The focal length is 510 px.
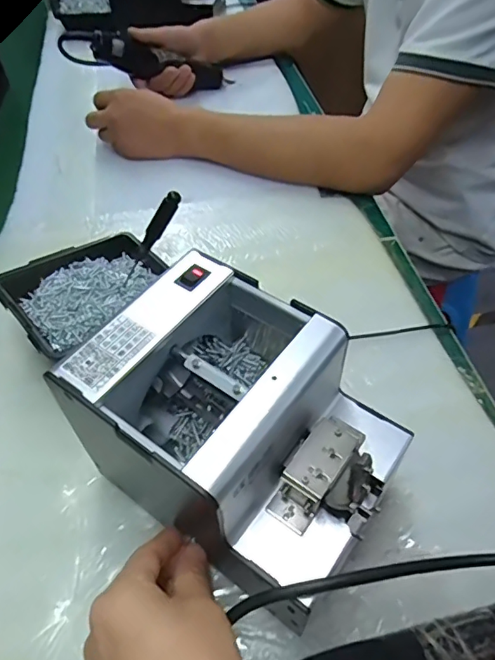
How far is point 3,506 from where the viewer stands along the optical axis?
1.230 feet

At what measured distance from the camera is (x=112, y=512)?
372mm

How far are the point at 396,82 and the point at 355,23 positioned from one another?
1.447 feet

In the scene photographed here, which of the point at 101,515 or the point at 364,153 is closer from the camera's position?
the point at 101,515

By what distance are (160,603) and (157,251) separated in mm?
383

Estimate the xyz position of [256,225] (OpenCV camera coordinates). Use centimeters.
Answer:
(1.1, -12.0, 58.1)

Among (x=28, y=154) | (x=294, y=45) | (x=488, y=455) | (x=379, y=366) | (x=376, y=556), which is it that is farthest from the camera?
(x=294, y=45)

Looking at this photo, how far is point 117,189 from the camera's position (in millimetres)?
638

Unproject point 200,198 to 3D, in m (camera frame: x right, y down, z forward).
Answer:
(-0.057, -0.161, 0.622)

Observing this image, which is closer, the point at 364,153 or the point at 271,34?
the point at 364,153

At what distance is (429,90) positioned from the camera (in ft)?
1.789

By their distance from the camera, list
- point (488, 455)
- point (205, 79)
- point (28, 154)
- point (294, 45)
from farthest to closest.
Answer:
point (294, 45), point (205, 79), point (28, 154), point (488, 455)

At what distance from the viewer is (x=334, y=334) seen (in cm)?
28.8

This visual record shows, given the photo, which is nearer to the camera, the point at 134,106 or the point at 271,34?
the point at 134,106

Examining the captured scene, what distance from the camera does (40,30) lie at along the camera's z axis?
40.93 inches

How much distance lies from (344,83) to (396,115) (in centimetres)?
48.6

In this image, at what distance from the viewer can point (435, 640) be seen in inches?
10.96

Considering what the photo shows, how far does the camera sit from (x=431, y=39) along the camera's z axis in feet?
1.804

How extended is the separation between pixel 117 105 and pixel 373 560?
1.931 feet

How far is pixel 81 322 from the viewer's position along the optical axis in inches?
16.54

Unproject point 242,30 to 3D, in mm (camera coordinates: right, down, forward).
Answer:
(-9, -594, 1004)

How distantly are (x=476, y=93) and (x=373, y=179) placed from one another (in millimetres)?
143

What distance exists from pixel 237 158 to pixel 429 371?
0.362 m
